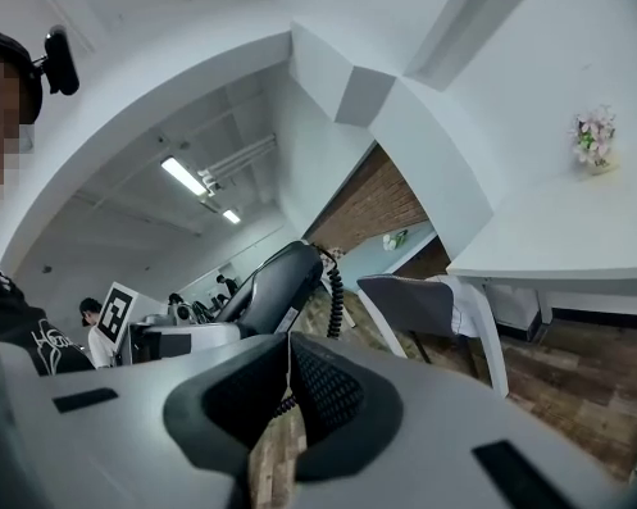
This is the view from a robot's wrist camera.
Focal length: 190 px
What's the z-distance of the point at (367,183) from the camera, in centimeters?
176.5 cm
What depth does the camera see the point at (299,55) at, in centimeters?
80.0 cm
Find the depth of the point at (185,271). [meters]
5.123 m
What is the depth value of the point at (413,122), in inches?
30.2 in
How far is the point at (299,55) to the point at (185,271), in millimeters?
6130 mm
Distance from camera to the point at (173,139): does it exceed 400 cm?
No
